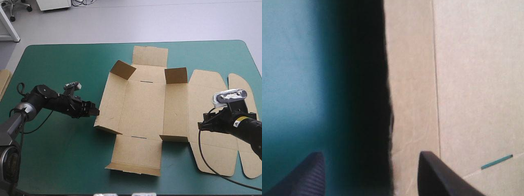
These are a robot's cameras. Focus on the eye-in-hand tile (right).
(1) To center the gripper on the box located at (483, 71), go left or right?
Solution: right
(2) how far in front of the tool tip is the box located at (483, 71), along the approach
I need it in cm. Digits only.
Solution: 14.4
